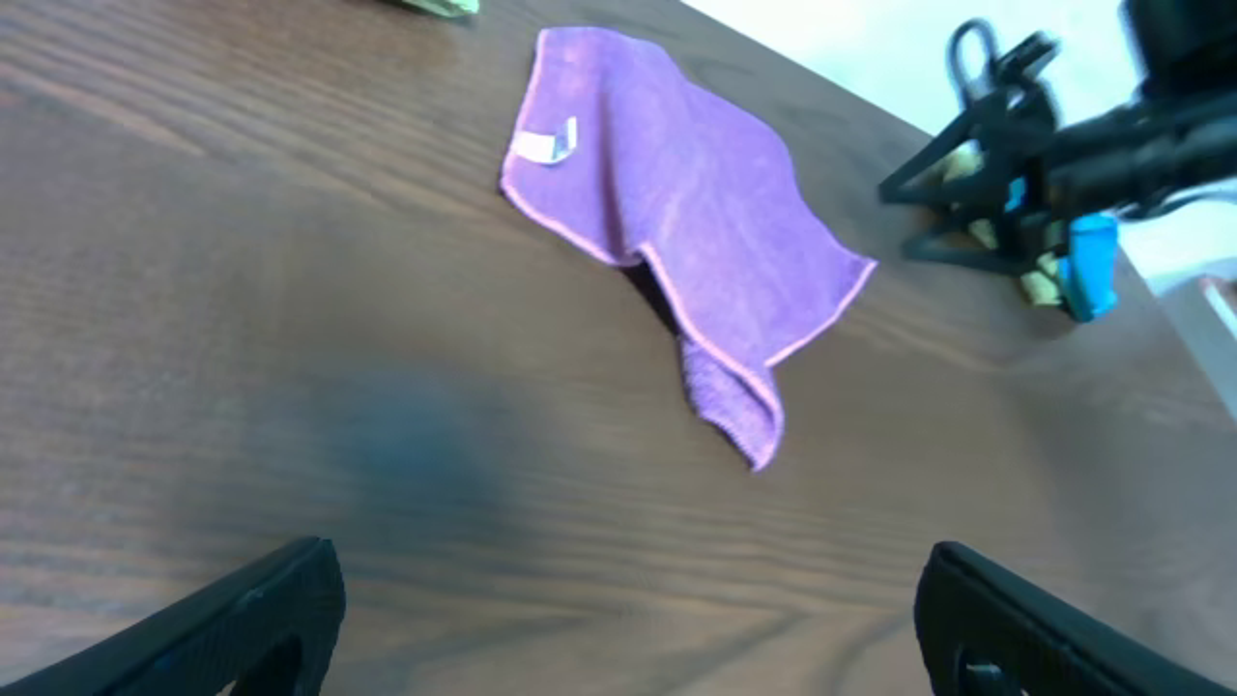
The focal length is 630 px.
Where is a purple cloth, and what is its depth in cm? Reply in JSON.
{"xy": [667, 196], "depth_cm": 34.9}
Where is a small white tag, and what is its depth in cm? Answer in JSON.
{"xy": [544, 147], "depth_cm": 36.1}
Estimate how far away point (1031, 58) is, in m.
0.398
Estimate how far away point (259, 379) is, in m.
0.228
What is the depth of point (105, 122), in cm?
24.6
